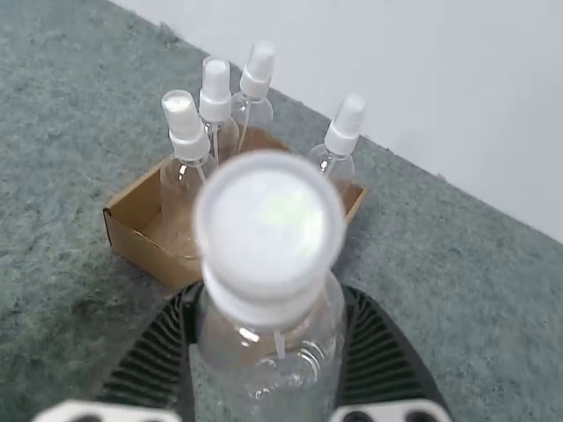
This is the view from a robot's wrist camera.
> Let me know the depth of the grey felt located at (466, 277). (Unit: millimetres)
382
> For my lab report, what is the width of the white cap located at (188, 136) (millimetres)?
18
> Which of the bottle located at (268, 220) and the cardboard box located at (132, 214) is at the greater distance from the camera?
cardboard box
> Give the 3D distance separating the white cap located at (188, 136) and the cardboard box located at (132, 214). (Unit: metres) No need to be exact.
0.11
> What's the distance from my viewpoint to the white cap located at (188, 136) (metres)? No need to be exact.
0.24
